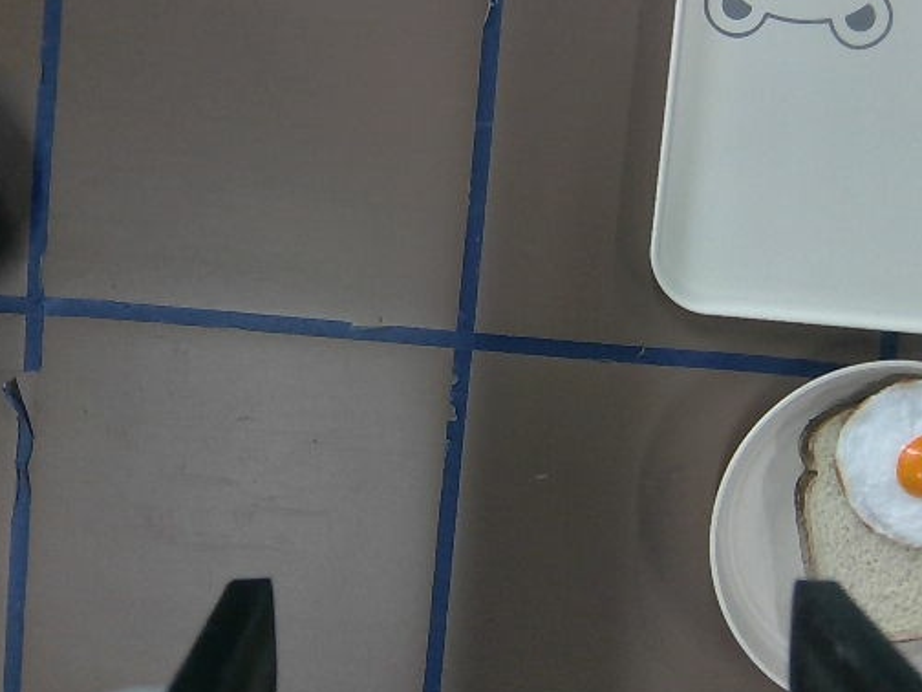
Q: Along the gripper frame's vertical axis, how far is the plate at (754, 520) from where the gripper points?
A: Down by 0.105 m.
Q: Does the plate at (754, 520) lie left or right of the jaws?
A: Right.
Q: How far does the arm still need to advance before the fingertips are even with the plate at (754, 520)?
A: 0.310 m.
